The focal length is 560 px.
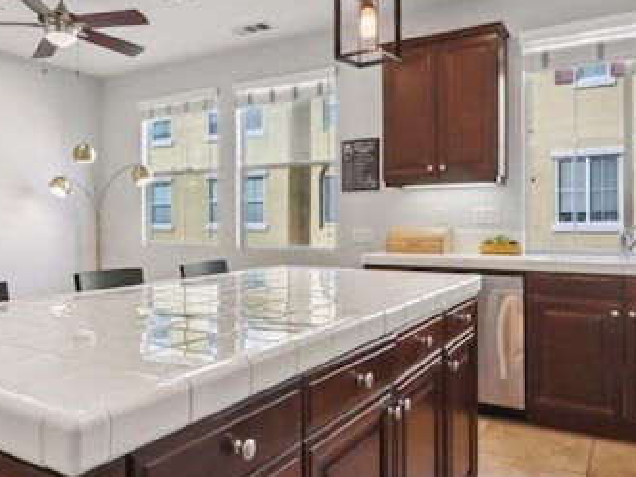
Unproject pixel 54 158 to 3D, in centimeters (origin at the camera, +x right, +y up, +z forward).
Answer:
(-274, 83, 551)

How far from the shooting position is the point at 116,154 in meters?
6.01

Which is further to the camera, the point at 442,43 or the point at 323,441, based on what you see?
the point at 442,43

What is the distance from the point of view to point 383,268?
395 cm

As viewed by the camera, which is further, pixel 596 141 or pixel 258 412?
pixel 596 141

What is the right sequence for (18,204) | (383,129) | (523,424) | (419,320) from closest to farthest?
(419,320)
(523,424)
(383,129)
(18,204)

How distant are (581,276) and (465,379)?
145 centimetres

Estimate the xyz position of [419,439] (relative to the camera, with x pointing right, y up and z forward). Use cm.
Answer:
(30, -62, 182)

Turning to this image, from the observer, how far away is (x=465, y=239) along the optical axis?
168 inches

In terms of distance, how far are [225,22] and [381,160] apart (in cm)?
171

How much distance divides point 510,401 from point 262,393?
2.97m

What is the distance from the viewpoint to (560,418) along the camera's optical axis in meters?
3.52

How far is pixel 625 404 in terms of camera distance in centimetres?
337

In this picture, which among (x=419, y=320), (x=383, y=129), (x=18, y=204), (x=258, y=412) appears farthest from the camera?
(x=18, y=204)

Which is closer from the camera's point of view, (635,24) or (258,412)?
(258,412)

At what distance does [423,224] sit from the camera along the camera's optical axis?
4440mm

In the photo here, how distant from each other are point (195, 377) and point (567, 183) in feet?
12.5

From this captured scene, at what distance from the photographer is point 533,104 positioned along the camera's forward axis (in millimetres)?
4145

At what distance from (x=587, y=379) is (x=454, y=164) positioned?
5.07 feet

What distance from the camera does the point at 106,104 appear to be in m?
6.07

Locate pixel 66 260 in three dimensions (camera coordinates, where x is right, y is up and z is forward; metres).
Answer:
(-2.69, -0.24, 5.71)

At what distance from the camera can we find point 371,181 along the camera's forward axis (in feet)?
15.1

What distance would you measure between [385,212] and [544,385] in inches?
66.7
